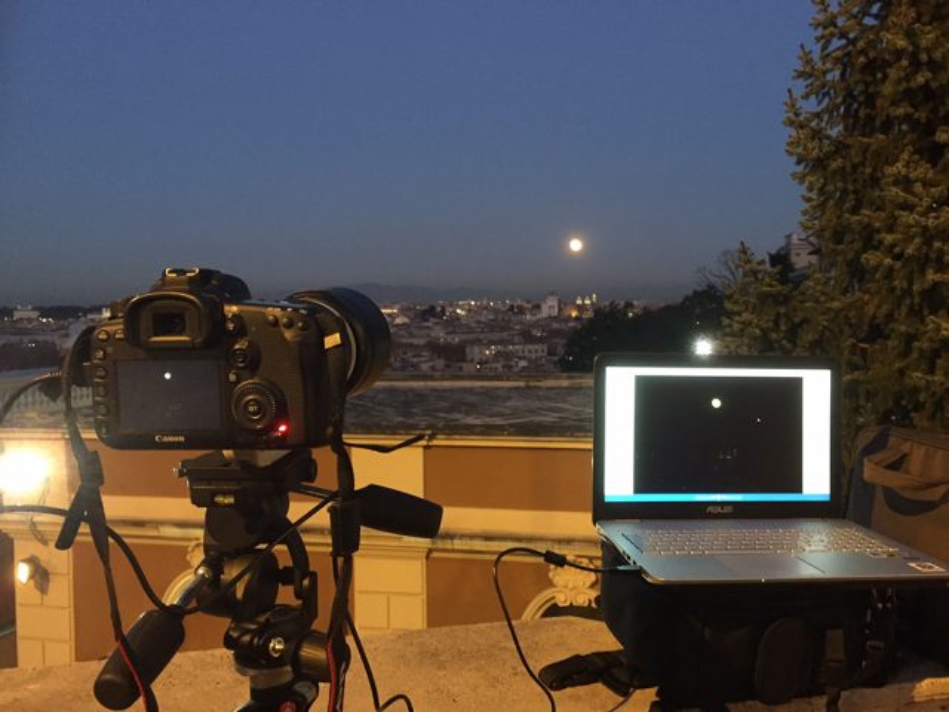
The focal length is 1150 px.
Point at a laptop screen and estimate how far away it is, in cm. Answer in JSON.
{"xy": [713, 432], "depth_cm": 167.0}
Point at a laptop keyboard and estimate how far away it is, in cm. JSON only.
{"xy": [756, 540], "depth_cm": 155.2}
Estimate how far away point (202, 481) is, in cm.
120.3
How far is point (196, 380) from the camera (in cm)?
116.3
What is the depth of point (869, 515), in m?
1.650
